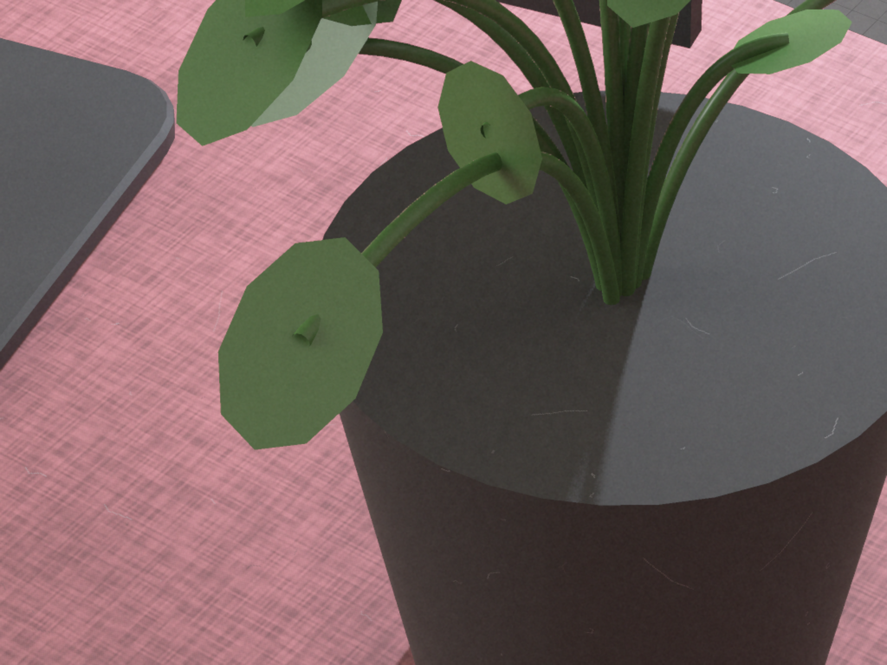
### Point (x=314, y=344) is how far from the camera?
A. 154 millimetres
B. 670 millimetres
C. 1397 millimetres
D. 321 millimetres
B. 670 millimetres

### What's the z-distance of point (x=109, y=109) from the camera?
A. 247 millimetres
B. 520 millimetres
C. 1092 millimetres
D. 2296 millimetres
C. 1092 millimetres

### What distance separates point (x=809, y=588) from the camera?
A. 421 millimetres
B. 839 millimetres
B. 839 millimetres

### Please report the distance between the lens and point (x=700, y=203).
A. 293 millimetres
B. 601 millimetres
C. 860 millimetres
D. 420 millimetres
C. 860 millimetres

